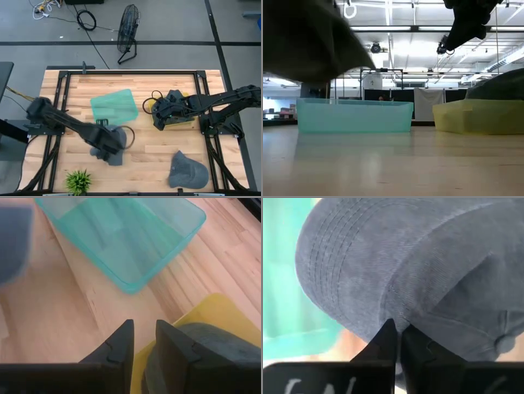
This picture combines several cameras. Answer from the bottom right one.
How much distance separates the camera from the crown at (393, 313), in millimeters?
97 millimeters.

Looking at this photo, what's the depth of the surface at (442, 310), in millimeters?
128 millimeters.

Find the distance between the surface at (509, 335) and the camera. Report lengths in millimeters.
149 millimeters.

